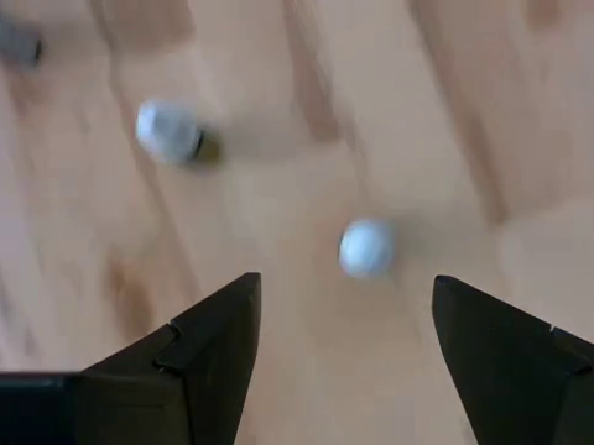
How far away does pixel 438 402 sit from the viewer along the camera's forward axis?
161 millimetres

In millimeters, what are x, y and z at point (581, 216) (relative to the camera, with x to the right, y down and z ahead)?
(115, -2, 155)

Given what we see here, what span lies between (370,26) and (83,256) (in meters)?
0.157

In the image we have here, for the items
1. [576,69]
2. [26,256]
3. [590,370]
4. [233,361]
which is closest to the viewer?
[590,370]

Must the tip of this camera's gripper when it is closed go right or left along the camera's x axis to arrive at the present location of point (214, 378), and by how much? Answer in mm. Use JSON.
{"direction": "left", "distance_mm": 30}

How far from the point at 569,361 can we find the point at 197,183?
5.76 inches

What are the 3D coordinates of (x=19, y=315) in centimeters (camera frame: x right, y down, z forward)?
(-12.2, 4.1, 18.1)

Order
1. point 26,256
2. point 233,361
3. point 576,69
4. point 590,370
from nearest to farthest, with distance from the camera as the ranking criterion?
point 590,370, point 233,361, point 576,69, point 26,256

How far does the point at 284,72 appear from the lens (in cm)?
16.9

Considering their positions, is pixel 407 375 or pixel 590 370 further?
pixel 407 375

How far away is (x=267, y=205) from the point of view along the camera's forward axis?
170 mm

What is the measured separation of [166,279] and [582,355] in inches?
5.96

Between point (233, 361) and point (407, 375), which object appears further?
point (407, 375)

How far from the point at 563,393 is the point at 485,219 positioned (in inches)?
4.39

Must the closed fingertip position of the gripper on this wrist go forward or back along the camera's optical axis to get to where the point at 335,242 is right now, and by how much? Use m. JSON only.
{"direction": "forward", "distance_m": 0.058}

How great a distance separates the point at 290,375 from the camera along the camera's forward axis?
0.168 metres

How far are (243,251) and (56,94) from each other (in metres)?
0.107

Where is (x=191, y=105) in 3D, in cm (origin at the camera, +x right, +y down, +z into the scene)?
(-4.5, -5.0, 17.3)

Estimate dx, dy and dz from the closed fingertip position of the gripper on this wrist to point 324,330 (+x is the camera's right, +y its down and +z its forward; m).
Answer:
(-0.004, 0.025, 0.058)

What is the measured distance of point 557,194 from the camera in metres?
0.156

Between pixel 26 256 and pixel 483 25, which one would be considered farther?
pixel 26 256

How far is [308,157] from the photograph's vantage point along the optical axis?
168 millimetres

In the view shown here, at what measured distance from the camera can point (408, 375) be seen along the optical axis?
0.163 meters

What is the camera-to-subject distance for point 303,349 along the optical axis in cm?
16.8

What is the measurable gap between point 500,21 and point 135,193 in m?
0.169

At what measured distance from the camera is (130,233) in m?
0.176

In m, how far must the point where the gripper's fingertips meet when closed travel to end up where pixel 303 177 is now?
0.072
